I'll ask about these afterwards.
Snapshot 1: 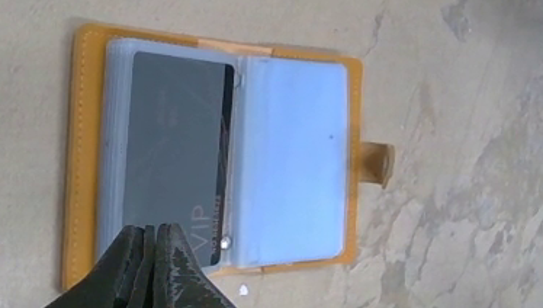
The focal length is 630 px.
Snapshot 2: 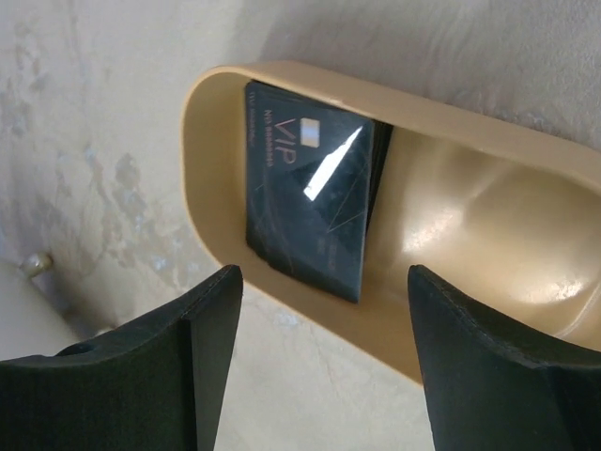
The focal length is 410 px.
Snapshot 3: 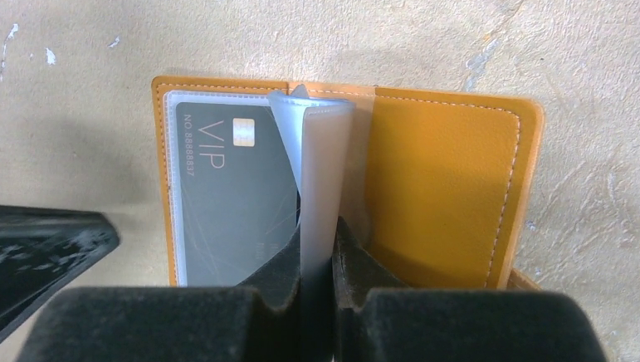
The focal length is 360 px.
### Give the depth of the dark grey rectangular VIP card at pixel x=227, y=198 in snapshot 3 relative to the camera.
15.1 centimeters

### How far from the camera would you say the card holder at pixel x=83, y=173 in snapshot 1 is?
22.5 centimeters

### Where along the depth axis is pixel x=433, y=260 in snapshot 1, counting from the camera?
41.5 centimeters

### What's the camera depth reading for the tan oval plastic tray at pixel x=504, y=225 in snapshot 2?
15.5 centimeters

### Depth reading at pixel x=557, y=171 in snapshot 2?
10.2 centimeters

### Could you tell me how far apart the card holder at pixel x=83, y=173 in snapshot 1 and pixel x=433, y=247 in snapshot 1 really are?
25.9 centimeters

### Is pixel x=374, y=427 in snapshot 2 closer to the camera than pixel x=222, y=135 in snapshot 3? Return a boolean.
False

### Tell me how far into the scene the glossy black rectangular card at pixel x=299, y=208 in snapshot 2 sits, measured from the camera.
18.4 centimeters

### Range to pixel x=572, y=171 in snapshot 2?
10.1 centimeters

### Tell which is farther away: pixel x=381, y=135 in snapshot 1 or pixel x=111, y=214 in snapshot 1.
Pixel x=381, y=135 in snapshot 1

